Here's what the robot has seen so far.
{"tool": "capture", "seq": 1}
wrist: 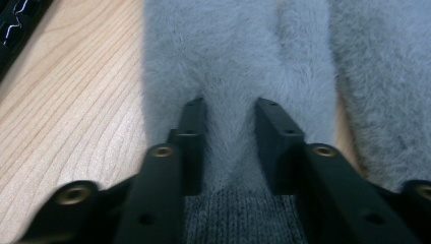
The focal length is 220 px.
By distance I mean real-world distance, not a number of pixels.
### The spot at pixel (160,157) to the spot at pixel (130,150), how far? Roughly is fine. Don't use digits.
Fifty-four millimetres.

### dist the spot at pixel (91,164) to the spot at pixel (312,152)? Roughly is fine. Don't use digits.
One hundred six millimetres.

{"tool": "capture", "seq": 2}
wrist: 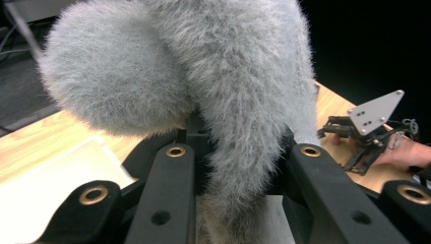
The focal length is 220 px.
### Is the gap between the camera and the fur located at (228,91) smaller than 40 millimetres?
No.

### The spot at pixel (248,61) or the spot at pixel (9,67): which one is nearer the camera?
The spot at pixel (248,61).

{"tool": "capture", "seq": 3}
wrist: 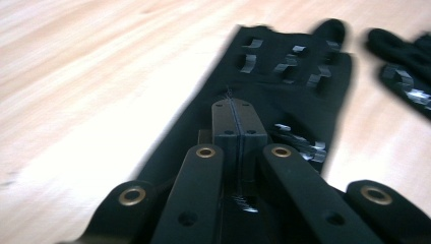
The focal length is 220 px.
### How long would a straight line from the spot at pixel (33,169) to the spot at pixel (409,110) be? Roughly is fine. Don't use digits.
Two hundred sixty-six millimetres.

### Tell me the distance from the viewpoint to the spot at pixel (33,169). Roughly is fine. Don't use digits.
One hundred thirty-seven millimetres.

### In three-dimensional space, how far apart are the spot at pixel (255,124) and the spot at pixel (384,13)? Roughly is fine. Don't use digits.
Two hundred eleven millimetres.

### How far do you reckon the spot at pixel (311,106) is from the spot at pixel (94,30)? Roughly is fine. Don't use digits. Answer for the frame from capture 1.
One hundred thirty-seven millimetres.

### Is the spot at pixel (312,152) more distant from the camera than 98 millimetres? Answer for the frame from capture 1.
No.

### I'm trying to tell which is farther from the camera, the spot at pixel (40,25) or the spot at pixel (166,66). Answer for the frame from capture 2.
The spot at pixel (40,25).

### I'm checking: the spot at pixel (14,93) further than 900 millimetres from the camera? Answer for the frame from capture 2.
Yes.

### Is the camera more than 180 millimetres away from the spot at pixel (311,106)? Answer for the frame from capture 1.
No.

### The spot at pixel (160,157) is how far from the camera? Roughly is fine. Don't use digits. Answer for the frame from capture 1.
Seventy-one millimetres.

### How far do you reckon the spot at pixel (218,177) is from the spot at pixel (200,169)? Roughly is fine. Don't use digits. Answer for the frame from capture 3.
Seven millimetres.

